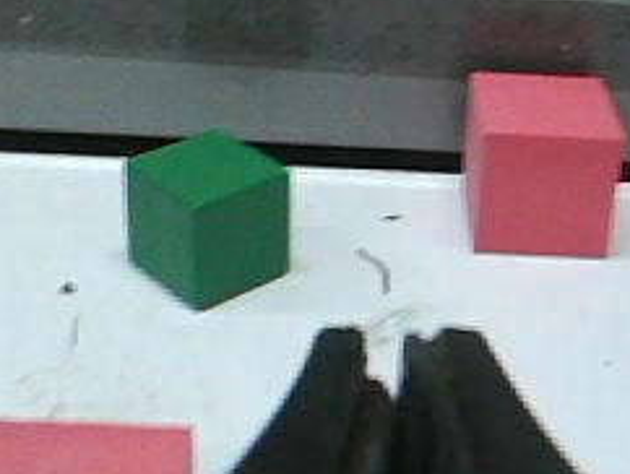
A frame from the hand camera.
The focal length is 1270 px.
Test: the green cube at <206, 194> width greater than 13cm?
No
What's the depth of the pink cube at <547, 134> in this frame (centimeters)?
52.6cm
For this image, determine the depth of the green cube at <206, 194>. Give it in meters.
0.485m
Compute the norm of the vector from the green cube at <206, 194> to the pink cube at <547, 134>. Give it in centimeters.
14.2cm
